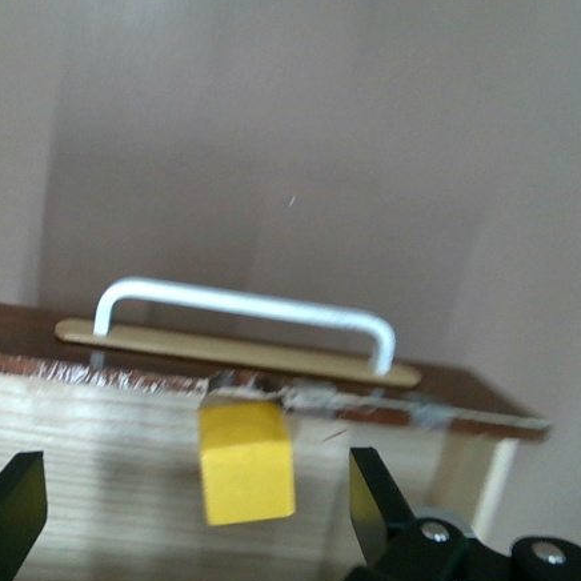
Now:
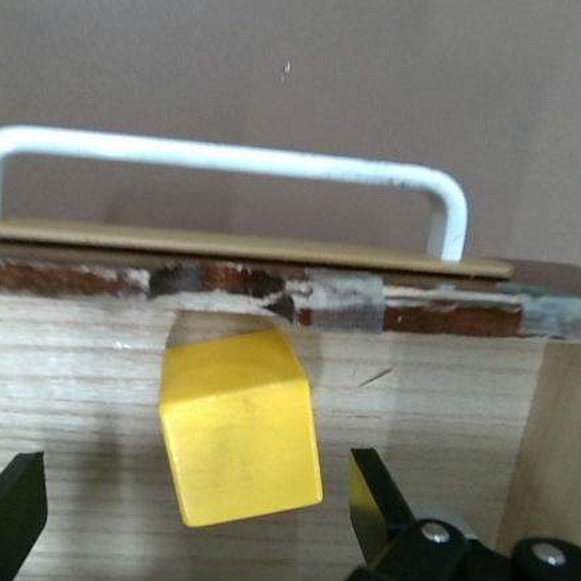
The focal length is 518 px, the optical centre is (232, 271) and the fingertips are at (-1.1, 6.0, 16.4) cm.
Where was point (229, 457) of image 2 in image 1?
[239, 484]
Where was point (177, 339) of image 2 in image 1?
[208, 402]
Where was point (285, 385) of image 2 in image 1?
[276, 443]
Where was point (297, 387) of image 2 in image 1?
[283, 444]
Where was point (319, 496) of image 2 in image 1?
[291, 512]
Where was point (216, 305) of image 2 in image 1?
[238, 392]
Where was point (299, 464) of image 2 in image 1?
[280, 491]
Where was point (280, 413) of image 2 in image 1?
[271, 460]
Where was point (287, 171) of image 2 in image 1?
[286, 316]
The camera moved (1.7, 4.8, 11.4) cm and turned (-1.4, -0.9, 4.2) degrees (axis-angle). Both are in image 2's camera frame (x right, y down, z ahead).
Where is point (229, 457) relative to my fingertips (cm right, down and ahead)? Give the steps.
Match in image 1: (239, 484)
Lens distortion: small
Corrected for the turn = (239, 484) rotated by (1.4, 0.9, -4.2) degrees = (262, 468)
Disparity in x = 262 − 229 = 33 px
Pixels from centre = 262 − 232 = 30 px
Depth = (focal length × move right − pixels from centre × move ahead) ÷ disparity = (518 × 1.7 − 30 × 11.4) ÷ 33 = (880.6 − 342) ÷ 33 = 538.6 ÷ 33 = 16.3 cm
Right of the camera = (x − centre x) × depth ÷ focal length = (229 − 232) × 16.3 ÷ 518 = -0.1 cm
Down from the camera = (y − centre y) × depth ÷ focal length = (457 − 271) × 16.3 ÷ 518 = 5.9 cm
Offset = (right, down, depth) − fingertips = (-0.1, 5.9, 16.3) − (-1.1, 6.0, 16.4) = (1.0, -0.1, -0.1) cm
Between the fingers? yes
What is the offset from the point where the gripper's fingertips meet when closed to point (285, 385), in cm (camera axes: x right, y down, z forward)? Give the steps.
Match in image 1: (276, 443)
Lens distortion: too large to triangulate
Estimated depth ≈ 16.3 cm
Right of the camera = (x − centre x) × depth ÷ focal length = (285 − 232) × 16.3 ÷ 518 = 1.7 cm
Down from the camera = (y − centre y) × depth ÷ focal length = (385 − 271) × 16.3 ÷ 518 = 3.6 cm
Offset = (right, down, depth) − fingertips = (1.7, 3.6, 16.3) − (-1.1, 6.0, 16.4) = (2.8, -2.4, -0.1) cm
Between the fingers? no
